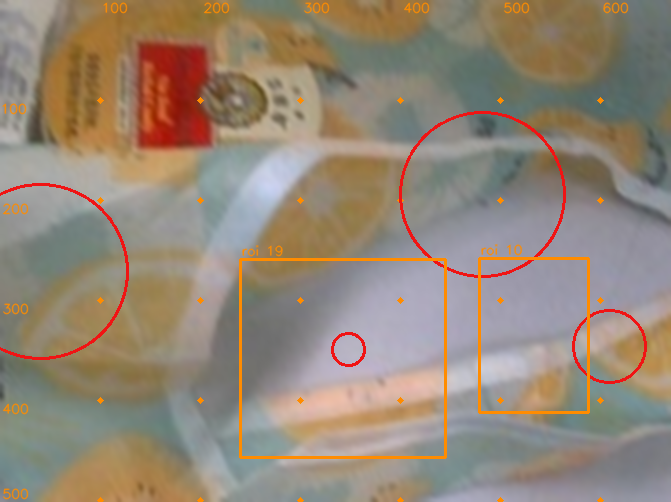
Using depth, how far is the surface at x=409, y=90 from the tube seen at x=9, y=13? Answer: Best guess: 11.6 cm.
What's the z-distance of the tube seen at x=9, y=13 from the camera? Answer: Close to 21.6 cm.
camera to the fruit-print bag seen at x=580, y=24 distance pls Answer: 27.9 cm.
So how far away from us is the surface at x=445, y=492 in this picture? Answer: Around 18.6 cm.
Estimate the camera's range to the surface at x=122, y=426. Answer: Depth: 17.4 cm.
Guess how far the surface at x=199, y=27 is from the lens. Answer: 21.6 cm, roughly.
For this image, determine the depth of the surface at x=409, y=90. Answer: Maybe 25.1 cm.
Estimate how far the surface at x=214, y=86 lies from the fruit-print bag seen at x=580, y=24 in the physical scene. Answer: Estimated: 14.1 cm.
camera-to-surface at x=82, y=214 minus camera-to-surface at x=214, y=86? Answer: Estimated -6.4 cm.
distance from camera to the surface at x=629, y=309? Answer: It's about 22.5 cm away.
